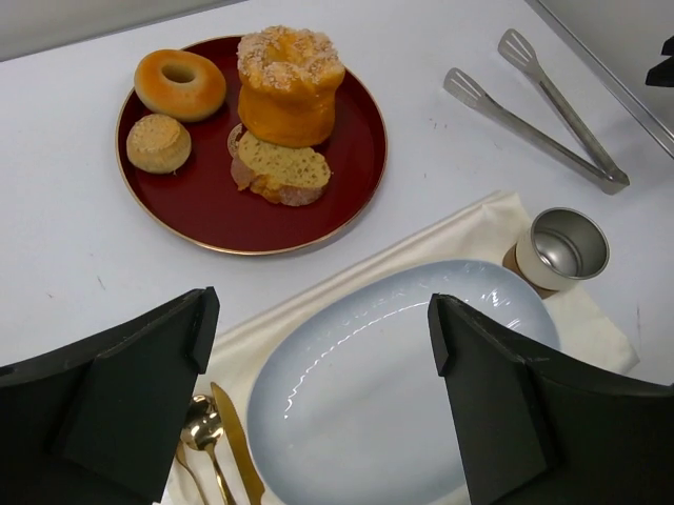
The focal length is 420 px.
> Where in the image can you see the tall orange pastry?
(290, 88)
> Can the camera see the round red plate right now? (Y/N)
Y
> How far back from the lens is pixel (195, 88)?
45.8 cm
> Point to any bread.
(282, 169)
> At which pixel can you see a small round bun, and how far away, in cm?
(159, 143), 42.4 cm
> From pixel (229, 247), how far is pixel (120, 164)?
14.3 cm
